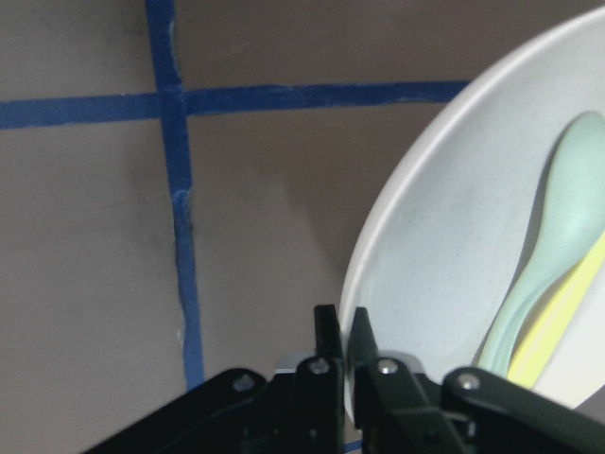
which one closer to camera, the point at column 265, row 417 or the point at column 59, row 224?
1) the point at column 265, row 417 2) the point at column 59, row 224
1

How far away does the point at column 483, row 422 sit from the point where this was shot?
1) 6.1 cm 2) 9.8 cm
2

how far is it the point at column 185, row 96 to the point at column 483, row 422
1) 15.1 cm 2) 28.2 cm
1

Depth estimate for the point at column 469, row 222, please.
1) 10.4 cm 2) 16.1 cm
2

